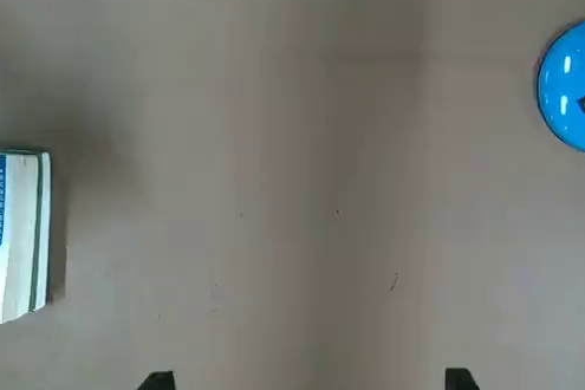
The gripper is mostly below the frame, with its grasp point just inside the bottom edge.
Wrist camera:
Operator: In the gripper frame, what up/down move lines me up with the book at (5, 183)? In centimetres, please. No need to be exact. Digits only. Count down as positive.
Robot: -5
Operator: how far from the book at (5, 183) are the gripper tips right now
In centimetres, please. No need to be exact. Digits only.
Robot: 44
